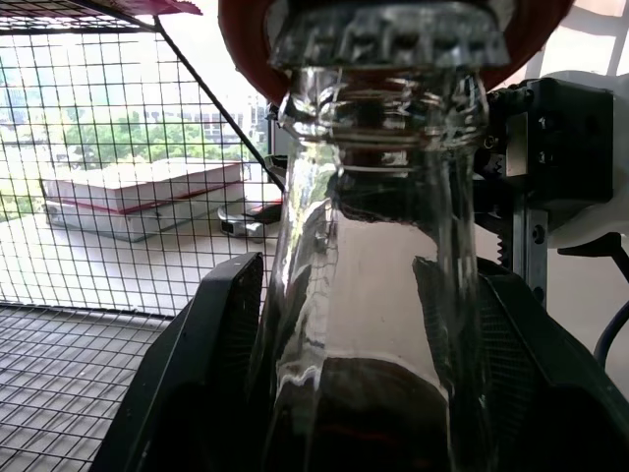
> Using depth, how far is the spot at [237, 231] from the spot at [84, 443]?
It comes to 314 millimeters.
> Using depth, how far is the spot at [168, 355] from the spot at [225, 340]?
It comes to 9 millimeters.
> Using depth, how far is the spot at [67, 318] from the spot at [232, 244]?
It comes to 197 millimeters.
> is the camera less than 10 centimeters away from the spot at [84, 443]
Nope
